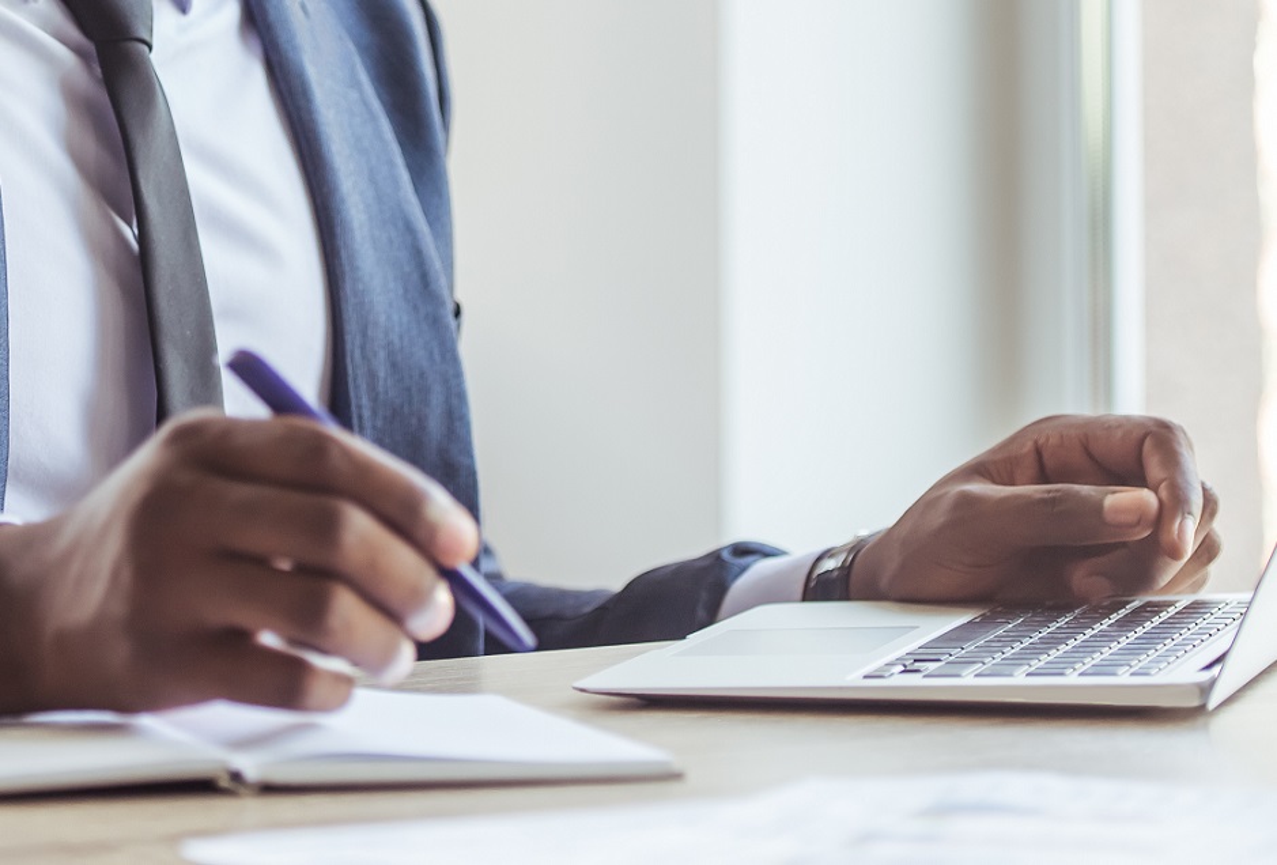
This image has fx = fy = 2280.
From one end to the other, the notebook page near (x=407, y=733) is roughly 184 mm.
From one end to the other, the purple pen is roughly 138 mm.
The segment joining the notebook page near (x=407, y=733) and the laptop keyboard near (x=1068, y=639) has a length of 314 mm.
